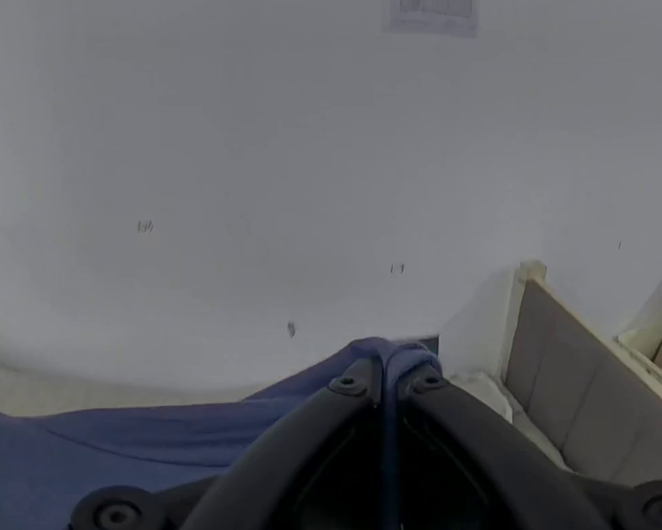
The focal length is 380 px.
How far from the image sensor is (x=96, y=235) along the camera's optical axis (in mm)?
919

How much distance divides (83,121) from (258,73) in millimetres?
469

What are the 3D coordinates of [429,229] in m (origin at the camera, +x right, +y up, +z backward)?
(0.256, 0.089, -0.978)

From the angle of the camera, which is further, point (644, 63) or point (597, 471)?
point (644, 63)

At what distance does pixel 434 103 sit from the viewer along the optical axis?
2.762ft

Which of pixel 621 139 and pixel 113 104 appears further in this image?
pixel 621 139

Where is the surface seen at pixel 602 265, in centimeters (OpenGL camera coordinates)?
(90.5, -3.8, -107.7)

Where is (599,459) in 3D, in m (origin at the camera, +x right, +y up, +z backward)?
(0.465, -0.390, -0.542)

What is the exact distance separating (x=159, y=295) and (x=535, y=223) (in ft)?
3.51

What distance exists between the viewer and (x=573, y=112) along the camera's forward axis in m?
0.86

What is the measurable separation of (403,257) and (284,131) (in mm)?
444

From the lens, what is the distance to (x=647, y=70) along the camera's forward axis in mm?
800

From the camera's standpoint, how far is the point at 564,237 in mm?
1020

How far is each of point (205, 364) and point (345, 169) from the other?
2.269 ft

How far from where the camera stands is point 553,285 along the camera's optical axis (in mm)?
1076

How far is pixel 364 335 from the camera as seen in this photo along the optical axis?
1.09 metres

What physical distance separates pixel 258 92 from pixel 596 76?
93.4 cm

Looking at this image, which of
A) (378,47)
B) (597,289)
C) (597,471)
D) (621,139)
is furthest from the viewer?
(597,289)

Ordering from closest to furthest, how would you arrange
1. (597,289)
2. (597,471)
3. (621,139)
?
(597,471)
(621,139)
(597,289)

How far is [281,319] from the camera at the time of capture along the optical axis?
3.446 ft

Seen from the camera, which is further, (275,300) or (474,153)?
(275,300)

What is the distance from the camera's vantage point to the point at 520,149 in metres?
0.90

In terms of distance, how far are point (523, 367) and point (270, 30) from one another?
1.01 meters
